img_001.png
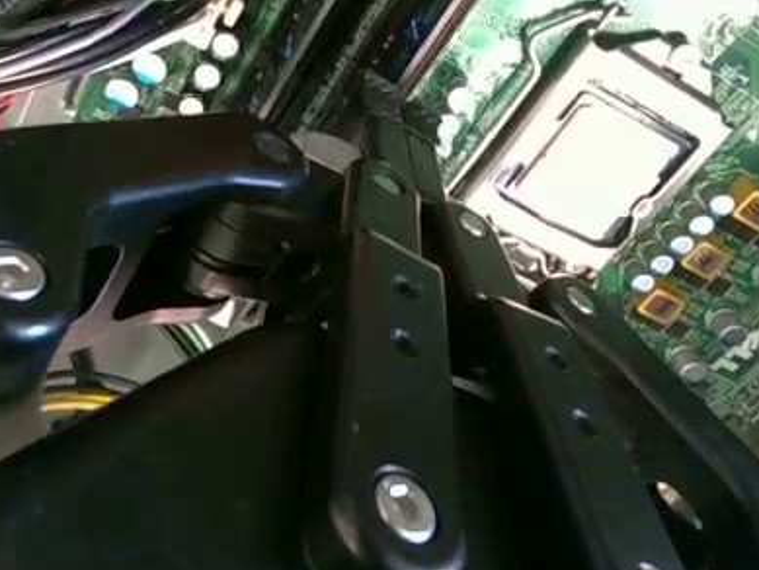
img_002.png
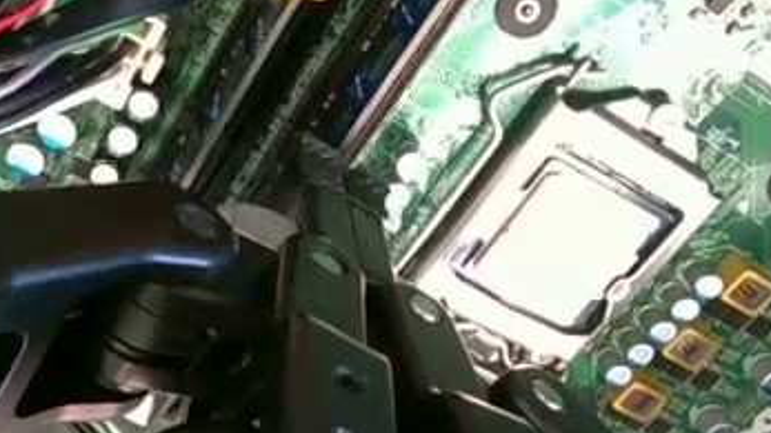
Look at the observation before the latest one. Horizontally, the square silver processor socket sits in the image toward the right.
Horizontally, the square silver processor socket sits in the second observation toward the right.
